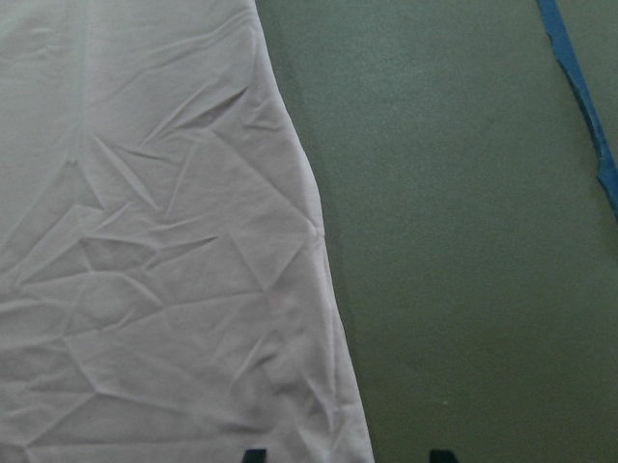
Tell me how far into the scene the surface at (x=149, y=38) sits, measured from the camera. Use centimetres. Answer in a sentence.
The surface at (x=149, y=38) sits 23.9 centimetres from the camera.

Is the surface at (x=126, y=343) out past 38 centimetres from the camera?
no

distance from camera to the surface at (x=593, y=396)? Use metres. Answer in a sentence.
The surface at (x=593, y=396) appears at a camera distance of 0.166 metres.

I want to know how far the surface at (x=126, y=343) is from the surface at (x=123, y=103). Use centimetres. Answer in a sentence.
The distance separating the surface at (x=126, y=343) and the surface at (x=123, y=103) is roughly 12.0 centimetres.

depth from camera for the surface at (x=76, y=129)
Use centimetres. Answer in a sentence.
The distance between the lens and the surface at (x=76, y=129) is 22.0 centimetres.

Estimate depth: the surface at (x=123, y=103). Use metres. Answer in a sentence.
Relative to the camera, the surface at (x=123, y=103) sits at a depth of 0.225 metres.

